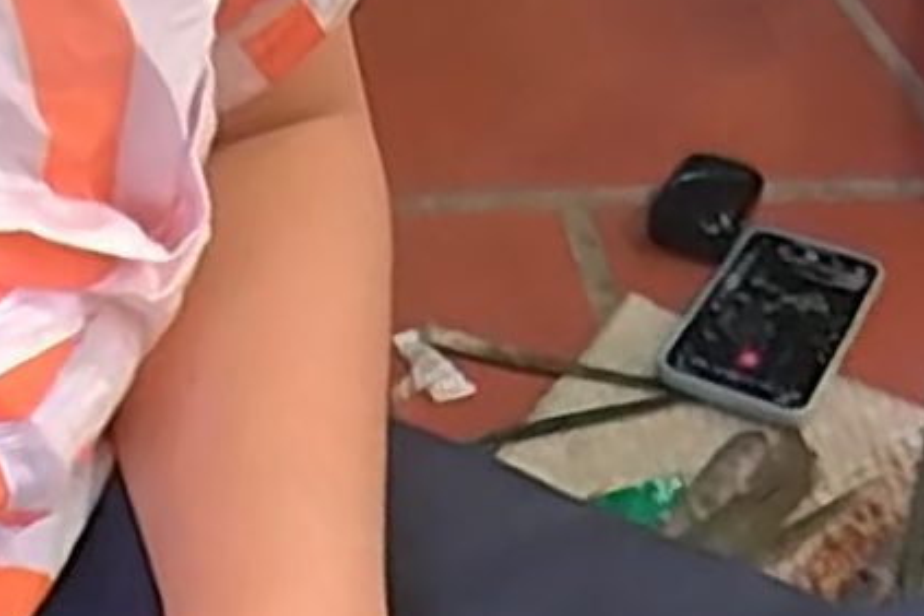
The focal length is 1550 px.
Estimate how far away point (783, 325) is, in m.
0.814
